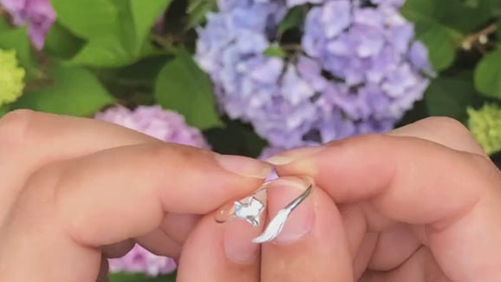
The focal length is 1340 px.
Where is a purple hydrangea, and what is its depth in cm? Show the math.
Position in the image: (161, 132)
Edges: (144, 272), (156, 106)
Size in pixels = √((156 − 144)² + (272 − 106)²) = 166 px
Real size ≈ 10.0 cm
Distance from the camera = focal length × real size / size in pixels = 1340 × 10.0 / 166 = 80.7 cm
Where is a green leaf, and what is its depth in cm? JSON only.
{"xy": [451, 9], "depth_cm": 77.3}
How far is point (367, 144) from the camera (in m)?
0.492
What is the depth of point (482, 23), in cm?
79.6
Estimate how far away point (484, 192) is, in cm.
51.4
